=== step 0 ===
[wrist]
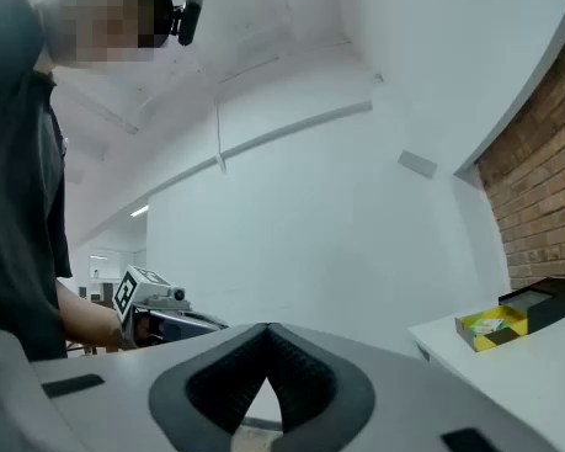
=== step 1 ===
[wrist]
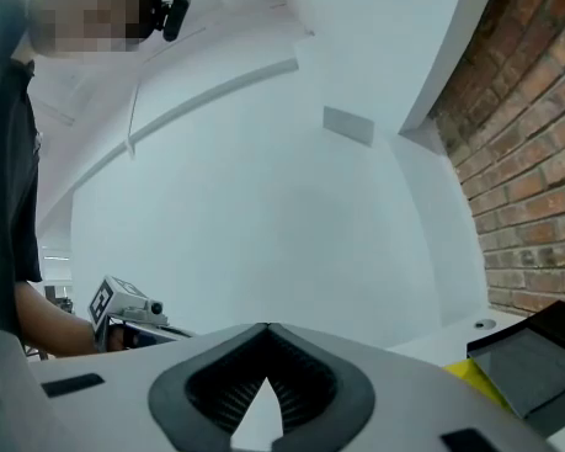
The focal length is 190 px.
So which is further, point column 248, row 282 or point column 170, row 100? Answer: point column 170, row 100
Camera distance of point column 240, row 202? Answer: 0.84 m
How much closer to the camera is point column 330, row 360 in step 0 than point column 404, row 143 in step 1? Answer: 0.53 m
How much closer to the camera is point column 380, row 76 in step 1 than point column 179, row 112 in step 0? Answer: 1.38 m
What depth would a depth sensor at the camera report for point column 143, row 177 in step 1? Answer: 1.00 m
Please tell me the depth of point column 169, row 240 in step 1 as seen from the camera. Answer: 0.88 m
